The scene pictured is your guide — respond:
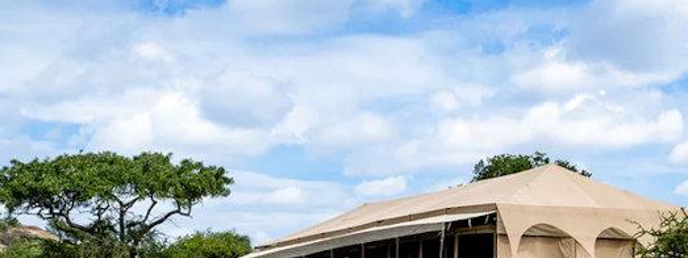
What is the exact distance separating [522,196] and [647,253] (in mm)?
6989

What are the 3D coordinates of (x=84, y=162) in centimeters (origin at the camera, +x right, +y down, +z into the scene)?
(-858, 117, 3649)

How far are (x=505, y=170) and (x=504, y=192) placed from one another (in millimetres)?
23994

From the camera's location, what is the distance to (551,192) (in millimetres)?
30962

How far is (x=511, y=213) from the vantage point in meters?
28.7

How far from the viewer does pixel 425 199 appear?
3918 centimetres

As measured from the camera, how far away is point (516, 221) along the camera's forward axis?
93.6 feet

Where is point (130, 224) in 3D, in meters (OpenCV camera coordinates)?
(-7.10, 3.25, 36.42)

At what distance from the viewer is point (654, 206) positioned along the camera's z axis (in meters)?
32.2

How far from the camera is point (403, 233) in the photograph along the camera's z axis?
3030cm

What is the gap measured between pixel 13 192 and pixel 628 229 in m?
19.9

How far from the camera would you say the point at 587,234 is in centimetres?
2907

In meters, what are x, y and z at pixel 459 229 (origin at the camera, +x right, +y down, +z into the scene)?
(3.46, 3.00, 30.88)

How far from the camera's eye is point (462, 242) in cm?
3423

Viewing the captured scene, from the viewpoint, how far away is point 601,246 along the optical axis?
30478 mm
